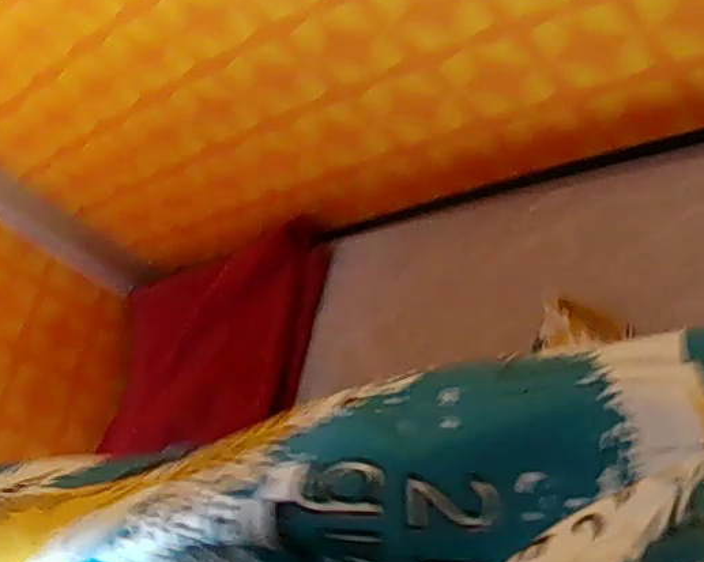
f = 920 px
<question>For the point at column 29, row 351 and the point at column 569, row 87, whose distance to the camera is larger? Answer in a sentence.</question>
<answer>It's the point at column 29, row 351.</answer>
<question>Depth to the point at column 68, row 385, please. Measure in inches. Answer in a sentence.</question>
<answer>It's roughly 36.5 in from the lens.</answer>
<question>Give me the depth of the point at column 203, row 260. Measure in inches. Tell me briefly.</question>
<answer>Close to 36.9 in.</answer>
